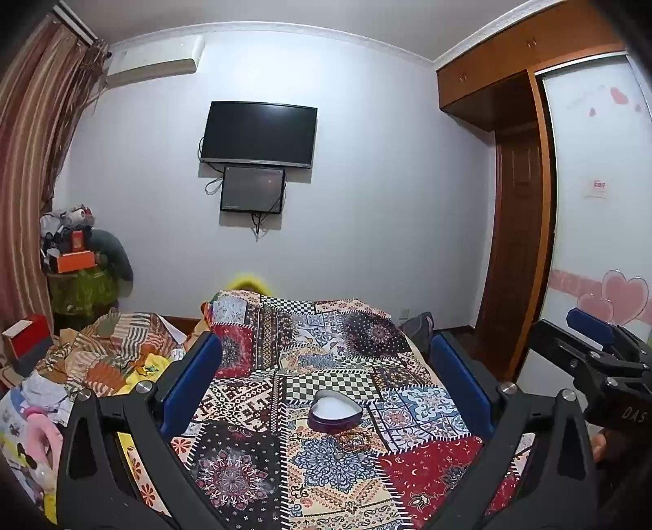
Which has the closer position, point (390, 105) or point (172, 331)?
point (172, 331)

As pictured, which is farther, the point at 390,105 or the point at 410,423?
the point at 390,105

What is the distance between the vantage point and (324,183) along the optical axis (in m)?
1.620

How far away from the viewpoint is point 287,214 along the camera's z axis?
1.603 meters

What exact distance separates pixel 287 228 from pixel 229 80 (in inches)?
46.66

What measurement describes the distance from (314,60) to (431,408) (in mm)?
2099

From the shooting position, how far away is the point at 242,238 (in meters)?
1.565

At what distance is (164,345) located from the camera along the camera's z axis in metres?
0.867

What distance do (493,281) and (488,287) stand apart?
0.262ft

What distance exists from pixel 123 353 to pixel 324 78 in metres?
2.036

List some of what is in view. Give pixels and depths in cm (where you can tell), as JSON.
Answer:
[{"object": "dark television", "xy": [258, 134], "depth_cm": 139.8}, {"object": "smaller screen", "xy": [252, 188], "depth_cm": 145.5}, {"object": "wooden wardrobe", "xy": [509, 81]}, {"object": "open heart-shaped box", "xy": [335, 409], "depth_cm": 41.1}, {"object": "cluttered corner stand", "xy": [77, 261]}, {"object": "patchwork bedspread", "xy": [326, 342]}]

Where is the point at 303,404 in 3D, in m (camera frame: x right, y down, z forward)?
(-0.047, 0.285, 0.445)

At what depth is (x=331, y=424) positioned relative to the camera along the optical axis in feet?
1.188

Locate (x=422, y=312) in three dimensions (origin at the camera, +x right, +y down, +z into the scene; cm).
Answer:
(75.1, 39.5, 184.8)

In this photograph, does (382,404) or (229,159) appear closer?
(382,404)

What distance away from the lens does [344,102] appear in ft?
5.043

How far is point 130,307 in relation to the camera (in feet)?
4.692

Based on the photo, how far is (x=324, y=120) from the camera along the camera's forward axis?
1538 millimetres
